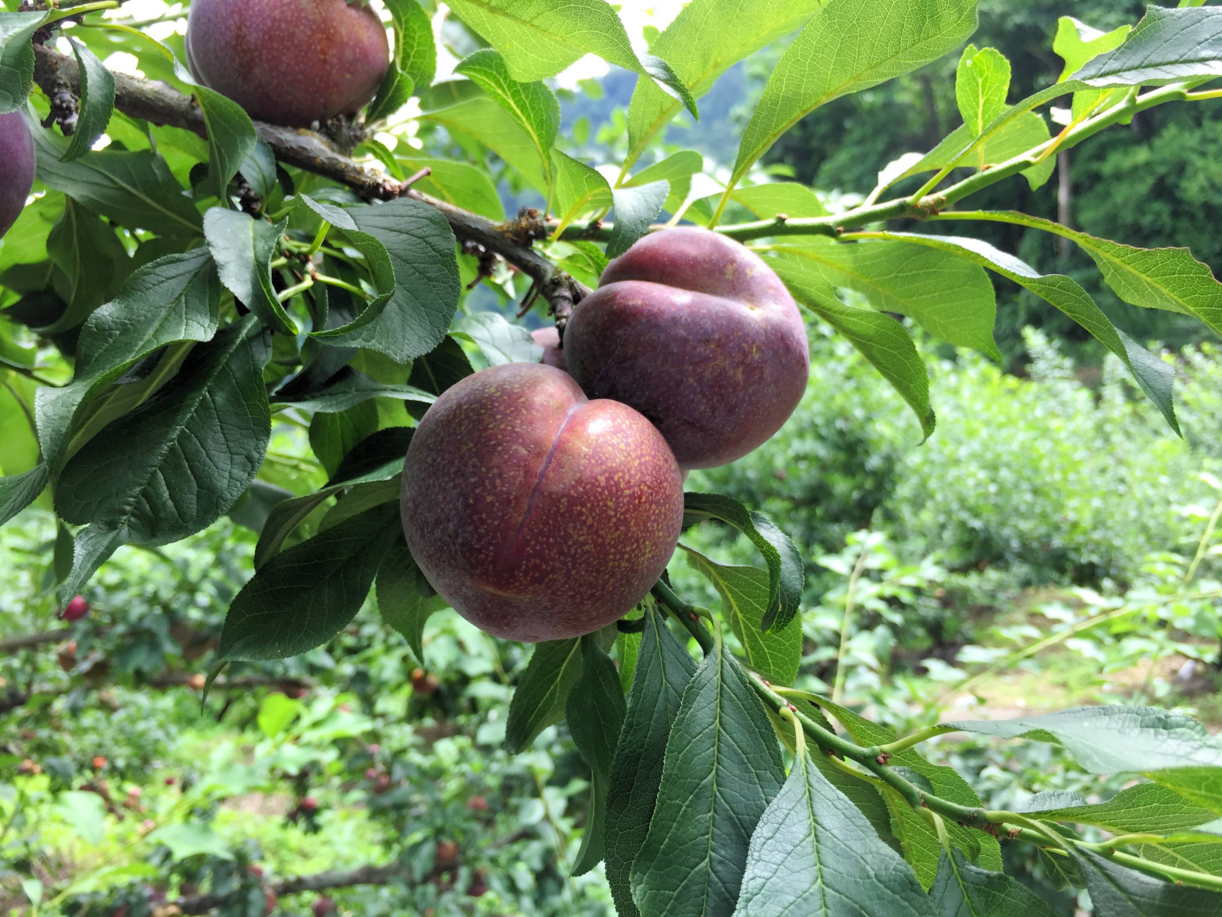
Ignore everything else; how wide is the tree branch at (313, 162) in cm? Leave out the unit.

0.8

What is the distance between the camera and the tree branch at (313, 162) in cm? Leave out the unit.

27.5

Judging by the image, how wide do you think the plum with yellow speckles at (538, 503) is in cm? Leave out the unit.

5.5

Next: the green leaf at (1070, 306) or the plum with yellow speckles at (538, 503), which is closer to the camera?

plum with yellow speckles

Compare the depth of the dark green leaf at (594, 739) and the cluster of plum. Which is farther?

dark green leaf

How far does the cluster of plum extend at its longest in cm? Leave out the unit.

9.4

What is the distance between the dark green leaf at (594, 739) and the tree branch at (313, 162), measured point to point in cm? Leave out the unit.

15.5

